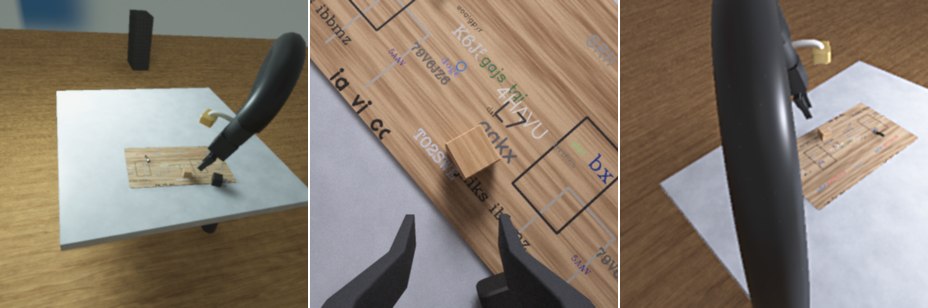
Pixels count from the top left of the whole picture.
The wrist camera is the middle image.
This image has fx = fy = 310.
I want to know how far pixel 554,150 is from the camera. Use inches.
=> roughly 9.0 in
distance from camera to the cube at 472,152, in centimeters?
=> roughly 19.9 cm
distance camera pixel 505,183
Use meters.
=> roughly 0.224 m
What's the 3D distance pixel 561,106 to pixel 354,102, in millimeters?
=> roughly 152 mm
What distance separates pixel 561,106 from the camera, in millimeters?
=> roughly 232 mm
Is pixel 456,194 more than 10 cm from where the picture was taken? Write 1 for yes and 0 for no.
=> 1
